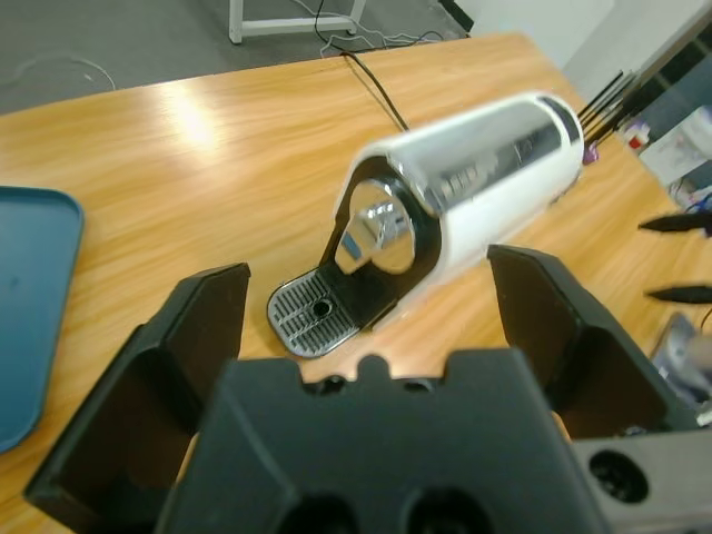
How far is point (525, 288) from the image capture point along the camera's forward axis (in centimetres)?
9.9

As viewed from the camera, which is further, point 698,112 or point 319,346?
point 698,112

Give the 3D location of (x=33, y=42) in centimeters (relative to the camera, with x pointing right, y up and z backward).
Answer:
(-129.1, 96.3, -120.6)

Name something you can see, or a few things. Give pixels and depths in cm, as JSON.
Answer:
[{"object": "white coffee machine", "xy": [467, 189], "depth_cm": 20.0}, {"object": "blue tray", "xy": [28, 302], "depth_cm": 28.1}, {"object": "round drip grate", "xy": [314, 315], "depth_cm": 34.0}]

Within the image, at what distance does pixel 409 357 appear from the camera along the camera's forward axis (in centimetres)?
38.6

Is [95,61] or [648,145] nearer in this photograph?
[95,61]

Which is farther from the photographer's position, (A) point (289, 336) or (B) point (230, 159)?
(B) point (230, 159)

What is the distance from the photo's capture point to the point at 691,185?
5.793 ft

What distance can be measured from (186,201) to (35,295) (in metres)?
0.162

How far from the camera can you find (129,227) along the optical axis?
1.109 ft

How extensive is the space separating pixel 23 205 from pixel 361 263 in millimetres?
341

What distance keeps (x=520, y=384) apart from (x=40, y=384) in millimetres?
357

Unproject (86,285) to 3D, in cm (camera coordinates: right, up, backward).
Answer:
(-25.8, 0.3, -30.5)

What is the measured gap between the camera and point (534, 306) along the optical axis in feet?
0.307

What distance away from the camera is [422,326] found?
0.408m

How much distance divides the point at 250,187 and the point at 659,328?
0.695m

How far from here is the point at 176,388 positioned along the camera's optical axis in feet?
0.264

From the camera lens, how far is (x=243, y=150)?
1.385 feet
